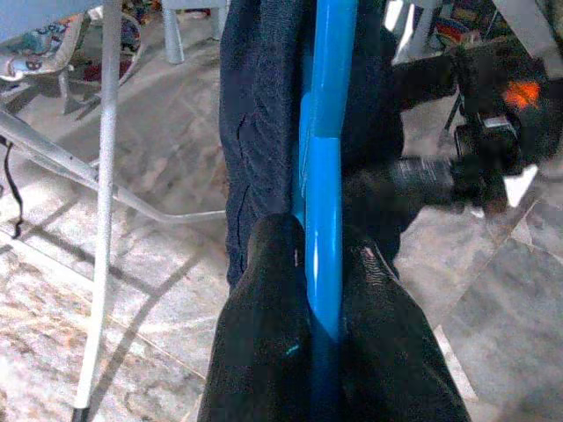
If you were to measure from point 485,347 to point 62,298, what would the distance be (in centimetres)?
102.6

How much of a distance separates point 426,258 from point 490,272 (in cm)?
17.6

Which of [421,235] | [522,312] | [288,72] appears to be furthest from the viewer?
[421,235]

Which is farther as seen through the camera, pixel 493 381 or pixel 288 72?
pixel 493 381

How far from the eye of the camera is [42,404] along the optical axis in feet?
2.337

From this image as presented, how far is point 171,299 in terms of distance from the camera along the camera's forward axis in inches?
34.39

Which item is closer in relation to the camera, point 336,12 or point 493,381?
point 336,12

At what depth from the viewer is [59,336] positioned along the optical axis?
0.802 m

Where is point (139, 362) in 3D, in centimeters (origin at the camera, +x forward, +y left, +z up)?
(77.3, 31.6, -33.3)

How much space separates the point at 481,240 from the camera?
1075 mm

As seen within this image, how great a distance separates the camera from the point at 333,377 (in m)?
0.060

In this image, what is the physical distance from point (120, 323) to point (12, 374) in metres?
0.221

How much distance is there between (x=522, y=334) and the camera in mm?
875

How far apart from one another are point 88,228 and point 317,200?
1.085 m

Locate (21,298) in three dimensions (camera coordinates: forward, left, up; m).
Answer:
(0.855, 0.633, -0.213)

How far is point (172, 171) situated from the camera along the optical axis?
117.1cm

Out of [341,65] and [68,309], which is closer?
[341,65]

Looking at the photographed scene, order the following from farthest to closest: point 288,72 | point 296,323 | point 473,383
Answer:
1. point 473,383
2. point 288,72
3. point 296,323

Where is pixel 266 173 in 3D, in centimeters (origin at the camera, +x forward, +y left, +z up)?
(12.6, 0.6, 1.3)

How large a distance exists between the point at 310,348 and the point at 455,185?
0.107 meters

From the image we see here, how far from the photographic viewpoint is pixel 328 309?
2.43 inches

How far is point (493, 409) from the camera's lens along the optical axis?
2.481 feet

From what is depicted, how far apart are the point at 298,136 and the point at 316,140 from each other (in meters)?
0.031
